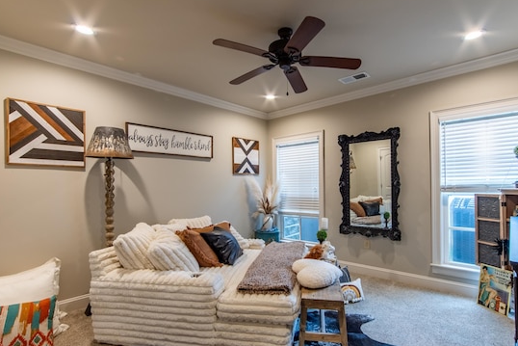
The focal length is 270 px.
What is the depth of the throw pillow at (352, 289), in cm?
292.8
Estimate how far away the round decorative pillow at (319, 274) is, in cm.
216.2
